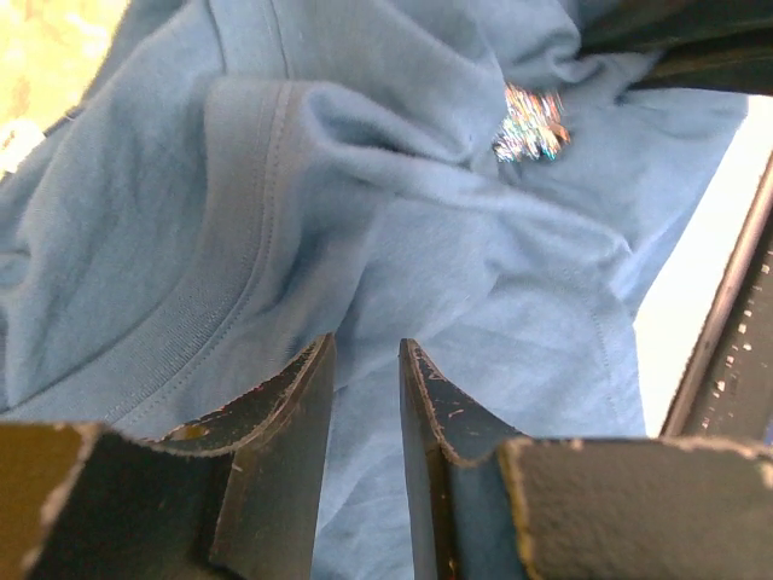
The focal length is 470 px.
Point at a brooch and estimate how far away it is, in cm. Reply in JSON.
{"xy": [533, 133], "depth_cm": 17.9}
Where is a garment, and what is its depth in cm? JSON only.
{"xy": [274, 175], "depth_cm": 14.6}
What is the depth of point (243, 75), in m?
0.147
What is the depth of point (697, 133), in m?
0.188
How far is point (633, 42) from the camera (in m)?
0.147
